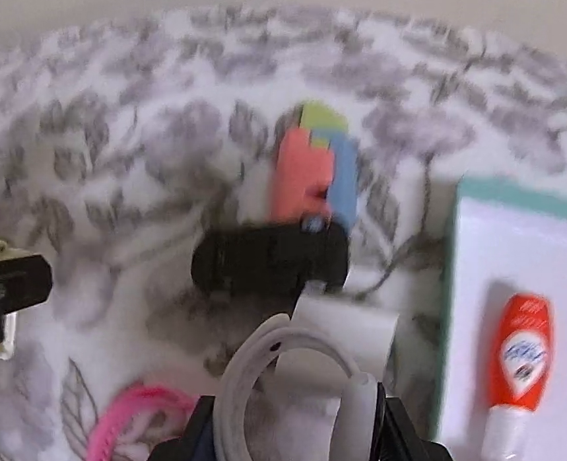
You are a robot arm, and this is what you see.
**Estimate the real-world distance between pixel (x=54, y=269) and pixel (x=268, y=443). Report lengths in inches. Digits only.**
6.7

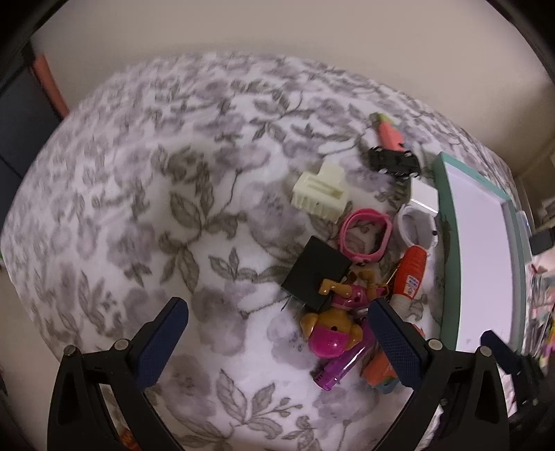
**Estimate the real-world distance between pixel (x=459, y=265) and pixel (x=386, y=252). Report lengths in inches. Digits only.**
3.6

